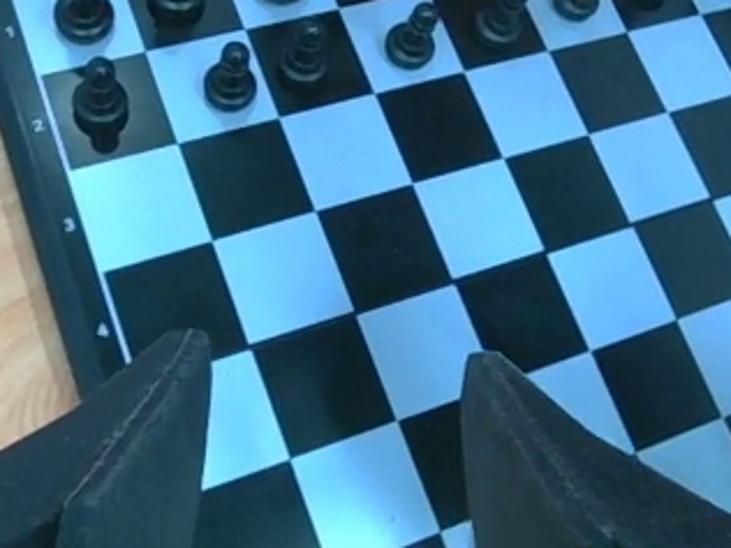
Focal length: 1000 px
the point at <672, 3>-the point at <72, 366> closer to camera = The point at <72, 366>
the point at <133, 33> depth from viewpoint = 0.296 m
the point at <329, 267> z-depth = 0.286 m
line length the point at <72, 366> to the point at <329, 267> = 0.076 m
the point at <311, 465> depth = 0.267 m
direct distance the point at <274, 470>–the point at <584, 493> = 0.182 m
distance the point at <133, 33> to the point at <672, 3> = 0.184 m
